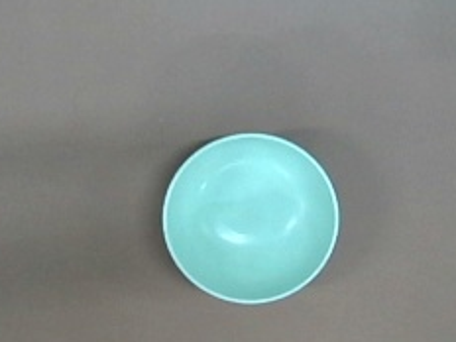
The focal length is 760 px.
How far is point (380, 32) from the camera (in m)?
0.599
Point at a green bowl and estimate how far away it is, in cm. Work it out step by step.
Location: (250, 219)
Edges: (164, 219), (339, 219)
Size in the image = 339 − 164 = 175 px
Actual size ≈ 13.7 cm
Depth = focal length × actual size ÷ size in the image = 760 × 13.7 ÷ 175 = 59.5 cm
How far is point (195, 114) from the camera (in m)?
0.614
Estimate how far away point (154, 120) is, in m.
0.615
